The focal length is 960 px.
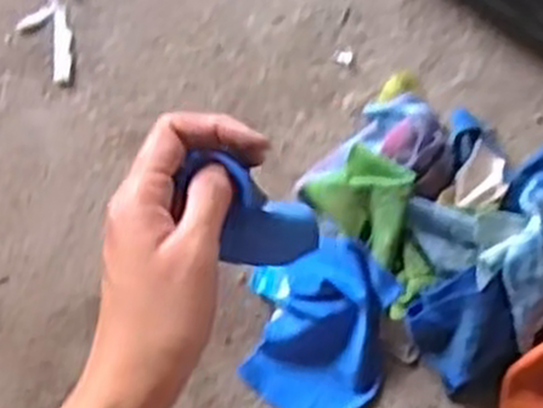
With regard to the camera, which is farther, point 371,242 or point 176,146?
point 371,242

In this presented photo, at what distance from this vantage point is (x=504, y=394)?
54.7 centimetres

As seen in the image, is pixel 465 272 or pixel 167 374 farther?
pixel 465 272

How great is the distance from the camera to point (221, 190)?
0.387 m

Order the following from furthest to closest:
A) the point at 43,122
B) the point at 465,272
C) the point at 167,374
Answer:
the point at 43,122
the point at 465,272
the point at 167,374

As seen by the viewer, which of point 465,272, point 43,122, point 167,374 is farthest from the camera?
point 43,122

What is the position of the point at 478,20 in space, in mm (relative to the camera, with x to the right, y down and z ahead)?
(132, -117, 605)

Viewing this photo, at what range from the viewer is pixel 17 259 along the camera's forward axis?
23.26 inches

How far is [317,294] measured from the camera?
0.556 m

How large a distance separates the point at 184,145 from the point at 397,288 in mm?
200

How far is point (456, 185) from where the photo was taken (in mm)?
560

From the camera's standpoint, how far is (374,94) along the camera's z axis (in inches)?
23.62

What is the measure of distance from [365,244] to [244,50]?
0.503 feet

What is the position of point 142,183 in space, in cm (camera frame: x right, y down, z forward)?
(-5.1, -0.8, 38.1)

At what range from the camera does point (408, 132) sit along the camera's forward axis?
1.810ft

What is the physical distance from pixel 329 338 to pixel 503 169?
14.2cm

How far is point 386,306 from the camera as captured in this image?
0.552 metres

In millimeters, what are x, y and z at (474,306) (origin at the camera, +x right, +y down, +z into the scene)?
(111, 56, 530)

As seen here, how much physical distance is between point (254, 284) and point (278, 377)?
56 mm

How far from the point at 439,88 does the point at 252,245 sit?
230mm

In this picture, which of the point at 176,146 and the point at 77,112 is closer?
the point at 176,146

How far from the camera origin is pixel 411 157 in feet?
1.776

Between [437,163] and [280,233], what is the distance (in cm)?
15.4
